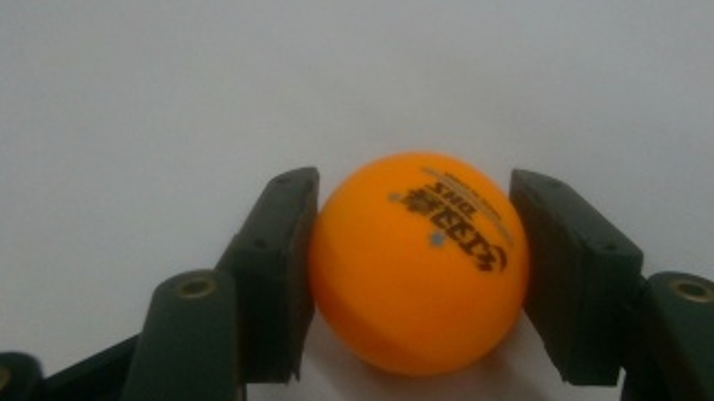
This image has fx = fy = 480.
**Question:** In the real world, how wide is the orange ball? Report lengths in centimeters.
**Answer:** 3.4 cm

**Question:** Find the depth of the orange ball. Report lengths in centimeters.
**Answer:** 6.8 cm

